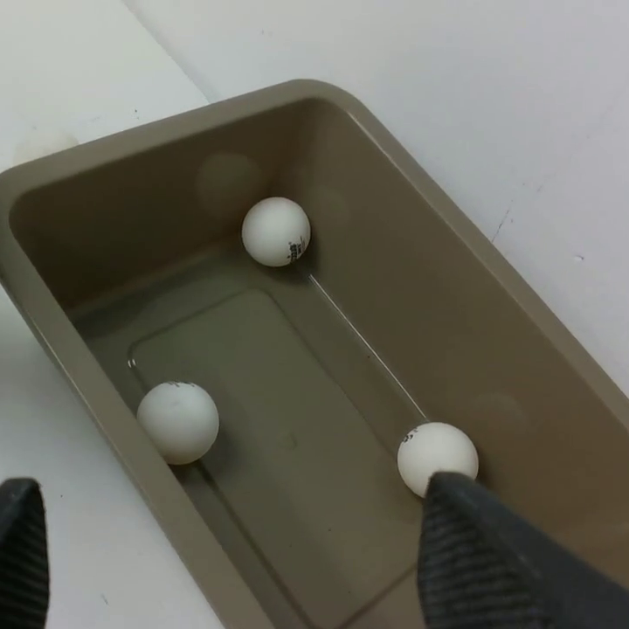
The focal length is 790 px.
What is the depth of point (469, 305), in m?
0.405
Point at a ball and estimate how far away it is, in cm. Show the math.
Pixel: (176, 413)
Edges: (158, 385), (205, 454)
Span in the image = √((205 - 158)² + (454 - 385)²) = 83 px
Actual span ≈ 3.9 cm
Depth = focal length × actual span / span in the image = 790 × 3.9 / 83 = 37.1 cm
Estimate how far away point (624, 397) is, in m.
0.374
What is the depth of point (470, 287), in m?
0.401
